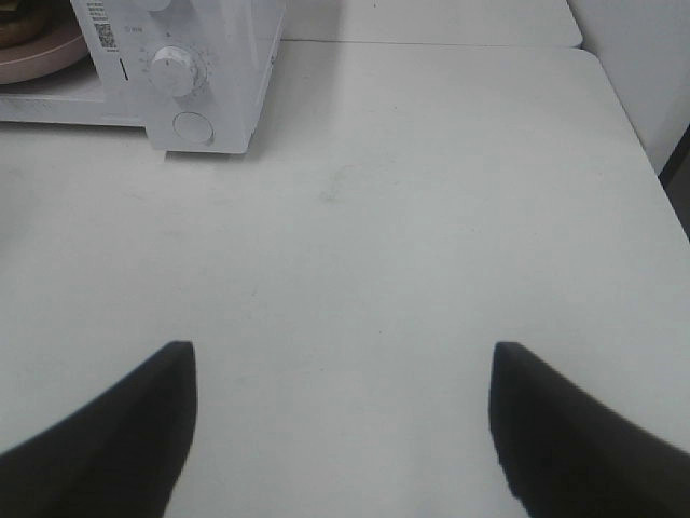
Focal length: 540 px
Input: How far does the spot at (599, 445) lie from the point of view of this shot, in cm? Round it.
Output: 8
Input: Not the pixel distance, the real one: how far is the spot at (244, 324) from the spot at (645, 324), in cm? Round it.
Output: 30
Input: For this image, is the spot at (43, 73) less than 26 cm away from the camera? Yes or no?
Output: no
